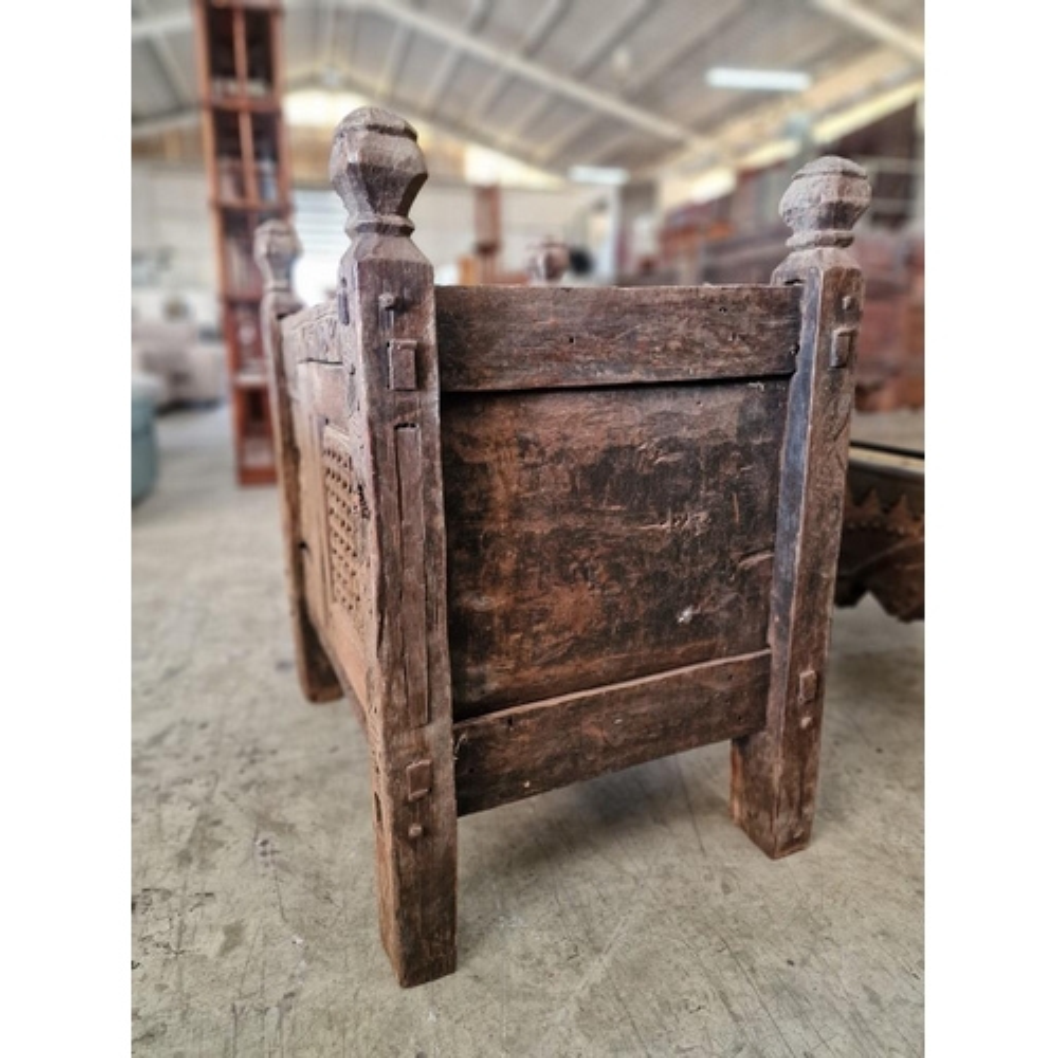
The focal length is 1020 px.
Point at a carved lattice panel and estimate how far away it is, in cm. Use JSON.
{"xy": [343, 525], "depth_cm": 126.8}
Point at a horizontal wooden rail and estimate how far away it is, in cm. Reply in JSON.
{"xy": [610, 337], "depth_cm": 108.0}
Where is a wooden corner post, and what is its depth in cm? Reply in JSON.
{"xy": [400, 534], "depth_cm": 101.3}
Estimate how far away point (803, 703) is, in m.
1.273
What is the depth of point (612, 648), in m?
1.182
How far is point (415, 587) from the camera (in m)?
1.031
